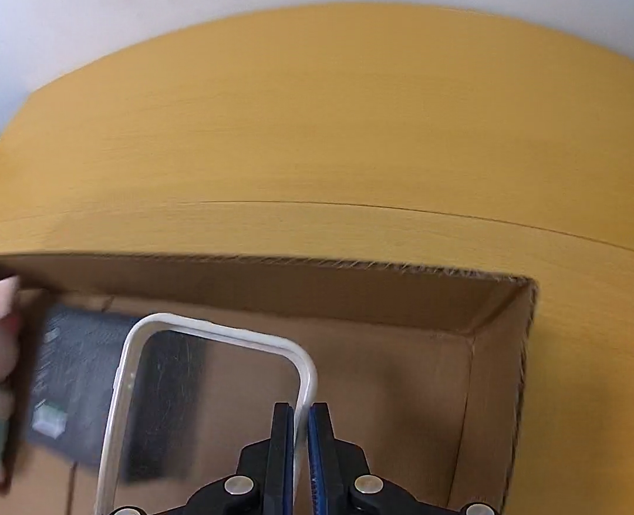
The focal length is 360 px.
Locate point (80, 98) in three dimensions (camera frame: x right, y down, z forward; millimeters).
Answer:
(-350, -262, 430)

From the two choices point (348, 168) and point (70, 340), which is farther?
point (348, 168)

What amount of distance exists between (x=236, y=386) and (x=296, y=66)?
0.992 feet

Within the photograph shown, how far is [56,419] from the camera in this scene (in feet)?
0.516

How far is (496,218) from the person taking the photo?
223 millimetres

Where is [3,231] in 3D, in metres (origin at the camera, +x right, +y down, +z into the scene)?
(-0.366, -0.051, 0.309)

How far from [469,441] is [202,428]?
0.147 m

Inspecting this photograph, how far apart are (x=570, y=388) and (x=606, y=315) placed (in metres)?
0.062

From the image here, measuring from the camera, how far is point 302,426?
11.0 centimetres

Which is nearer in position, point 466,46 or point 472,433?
point 472,433

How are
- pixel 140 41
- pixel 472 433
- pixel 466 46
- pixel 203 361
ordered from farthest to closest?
1. pixel 140 41
2. pixel 466 46
3. pixel 203 361
4. pixel 472 433

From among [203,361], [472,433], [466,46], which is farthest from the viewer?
[466,46]

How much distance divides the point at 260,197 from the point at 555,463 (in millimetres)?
252

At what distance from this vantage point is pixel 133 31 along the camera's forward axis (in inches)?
18.77

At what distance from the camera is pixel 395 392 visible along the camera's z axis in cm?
18.0

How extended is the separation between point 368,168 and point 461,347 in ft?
0.439

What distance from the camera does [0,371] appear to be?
19.6cm

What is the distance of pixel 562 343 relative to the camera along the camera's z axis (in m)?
0.182

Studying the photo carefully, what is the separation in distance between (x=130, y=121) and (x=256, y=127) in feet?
0.546

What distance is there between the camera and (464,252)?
8.33 inches

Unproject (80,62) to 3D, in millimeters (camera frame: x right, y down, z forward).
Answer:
(-443, -409, 521)

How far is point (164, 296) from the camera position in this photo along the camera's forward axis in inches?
8.17

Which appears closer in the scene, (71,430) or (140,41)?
(71,430)
